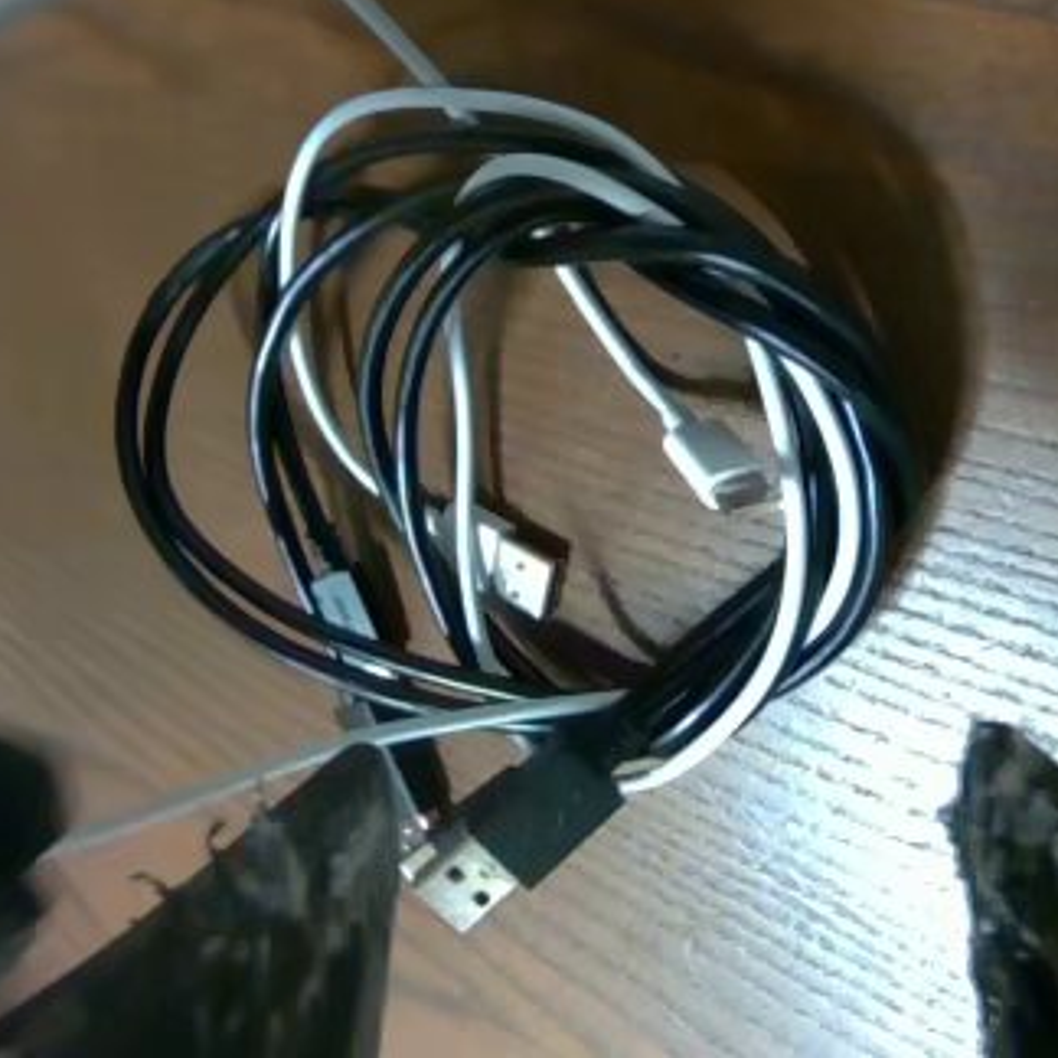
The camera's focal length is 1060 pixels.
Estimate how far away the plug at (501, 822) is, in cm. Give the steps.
Actual size ≈ 1.6 cm
Edge pixels: (475, 793), (548, 873)
Size in pixels = √((548 - 475)² + (873 - 793)²) = 108 px
Distance from the camera = focal length × actual size / size in pixels = 1060 × 1.6 / 108 = 15.7 cm
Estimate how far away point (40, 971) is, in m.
0.349
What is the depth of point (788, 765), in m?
0.173
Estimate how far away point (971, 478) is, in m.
0.148
